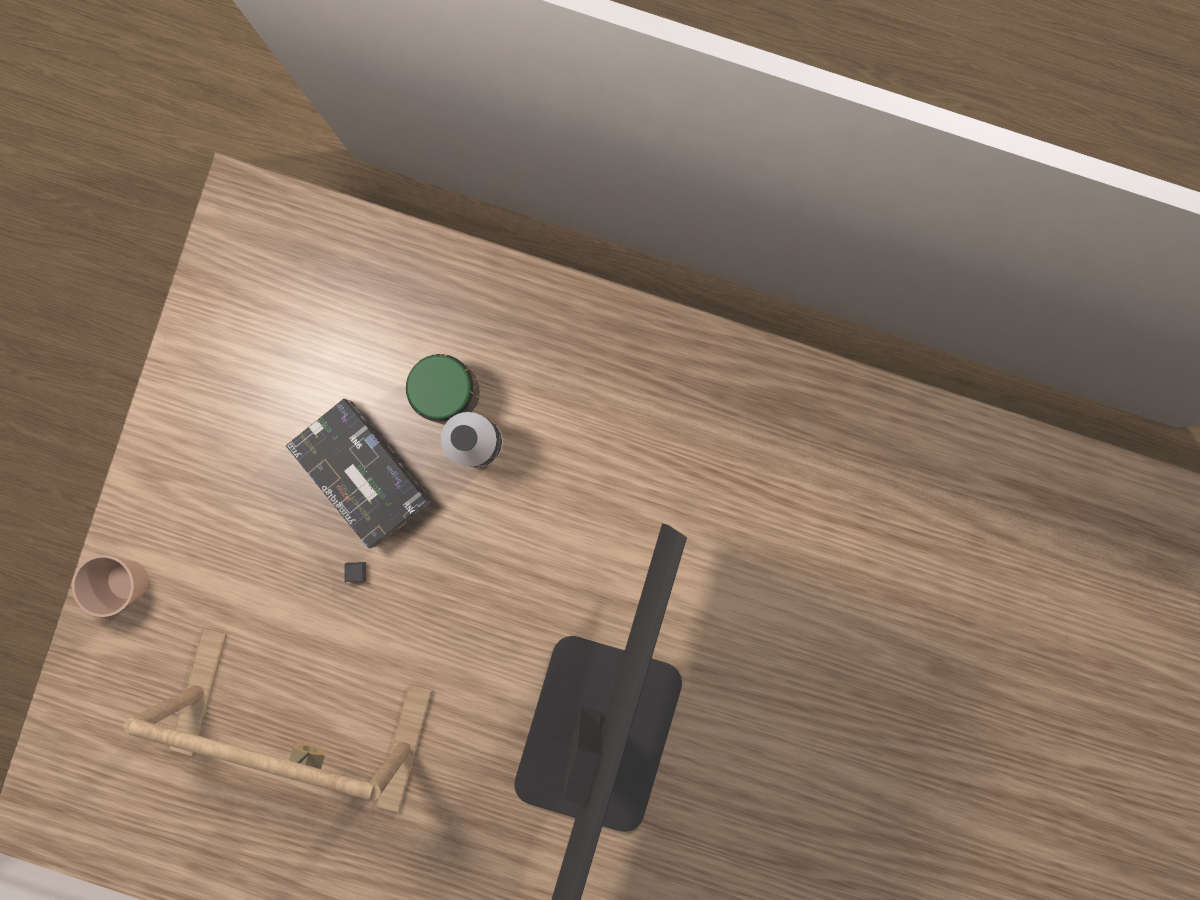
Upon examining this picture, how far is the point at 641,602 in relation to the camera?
1.546m

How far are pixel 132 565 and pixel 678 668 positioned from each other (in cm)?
69.4

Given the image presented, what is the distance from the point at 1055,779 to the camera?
1726mm

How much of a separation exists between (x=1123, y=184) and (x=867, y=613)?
655 mm

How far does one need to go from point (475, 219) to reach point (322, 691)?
1062 mm

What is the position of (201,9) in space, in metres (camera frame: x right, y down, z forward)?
(-0.734, -0.811, 2.498)

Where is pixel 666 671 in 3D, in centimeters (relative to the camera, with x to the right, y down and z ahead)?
(8.4, 28.1, 171.9)

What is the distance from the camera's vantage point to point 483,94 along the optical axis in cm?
172.3

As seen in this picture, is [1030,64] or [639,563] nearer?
[639,563]

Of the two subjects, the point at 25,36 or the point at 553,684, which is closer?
the point at 553,684

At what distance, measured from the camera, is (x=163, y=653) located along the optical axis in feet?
5.675

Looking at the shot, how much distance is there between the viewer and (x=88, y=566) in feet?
5.447

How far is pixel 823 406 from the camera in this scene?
5.696 ft

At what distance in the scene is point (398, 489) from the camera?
5.494ft

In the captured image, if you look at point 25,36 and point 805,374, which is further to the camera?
point 25,36

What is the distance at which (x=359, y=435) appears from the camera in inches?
65.99

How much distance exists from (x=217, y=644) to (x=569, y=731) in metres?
0.459
